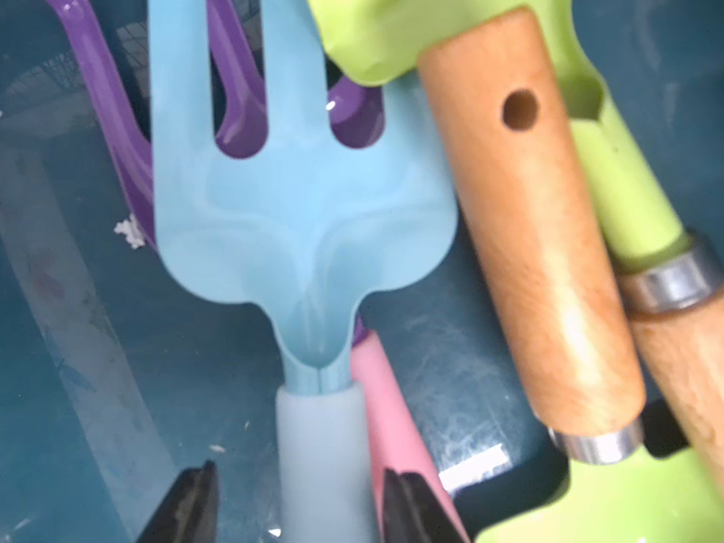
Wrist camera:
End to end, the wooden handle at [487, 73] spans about 76 mm.
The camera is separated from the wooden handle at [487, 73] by 86 mm.
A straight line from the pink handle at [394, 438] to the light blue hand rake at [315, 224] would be 50 mm long.
